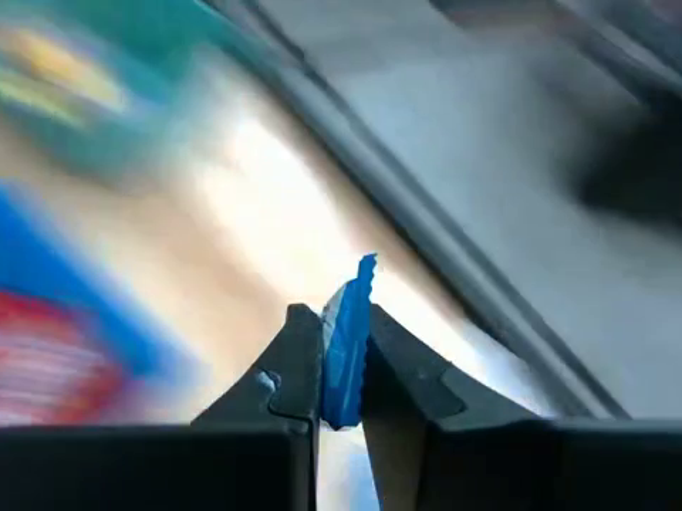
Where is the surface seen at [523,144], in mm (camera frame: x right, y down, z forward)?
(877, -540, 2313)

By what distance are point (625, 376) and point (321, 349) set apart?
6.441 ft

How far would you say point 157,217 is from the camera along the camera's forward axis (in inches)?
12.18

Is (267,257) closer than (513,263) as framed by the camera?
Yes

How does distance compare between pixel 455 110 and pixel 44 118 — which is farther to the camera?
pixel 455 110

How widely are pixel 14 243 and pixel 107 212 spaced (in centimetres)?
8.3

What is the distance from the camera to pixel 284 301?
1.035 feet

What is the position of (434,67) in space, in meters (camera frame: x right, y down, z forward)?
(0.465, -0.952, 2.377)

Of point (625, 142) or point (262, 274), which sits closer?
point (262, 274)

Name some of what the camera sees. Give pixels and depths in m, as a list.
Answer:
- thin blue-wrapped candy bar [345,334]: 0.088 m

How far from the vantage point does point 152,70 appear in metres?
0.362

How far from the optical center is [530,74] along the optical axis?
8.867 ft

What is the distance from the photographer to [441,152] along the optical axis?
6.606 ft

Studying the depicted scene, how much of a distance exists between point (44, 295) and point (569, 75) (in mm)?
3016

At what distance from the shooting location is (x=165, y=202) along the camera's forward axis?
319 millimetres

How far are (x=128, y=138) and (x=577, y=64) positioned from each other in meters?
3.001

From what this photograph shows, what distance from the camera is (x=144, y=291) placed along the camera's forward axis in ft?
0.913

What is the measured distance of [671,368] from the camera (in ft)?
6.049
